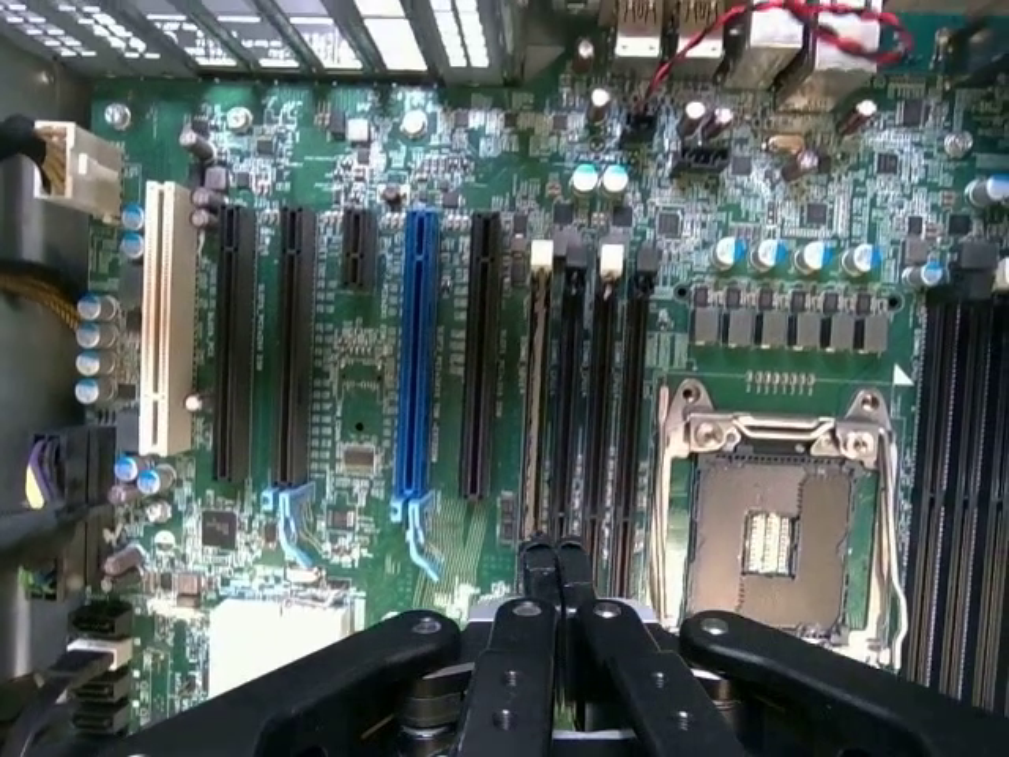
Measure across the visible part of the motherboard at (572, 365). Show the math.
Actual span ≈ 27.1 cm
Opposite edges: (87, 402), (922, 339)
Span in the image = sqrt((922 - 87)^2 + (402 - 339)^2) = 837 px
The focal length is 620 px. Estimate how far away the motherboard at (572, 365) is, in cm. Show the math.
Distance = focal length * actual span / span in the image = 620 * 27.1 / 837 = 20.1 cm
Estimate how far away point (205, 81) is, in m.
0.205
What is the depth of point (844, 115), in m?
0.193
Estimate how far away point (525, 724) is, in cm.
7.4
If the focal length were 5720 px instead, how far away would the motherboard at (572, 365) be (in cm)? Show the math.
Distance = focal length * actual span / span in the image = 5720 * 27.1 / 837 = 185.2 cm
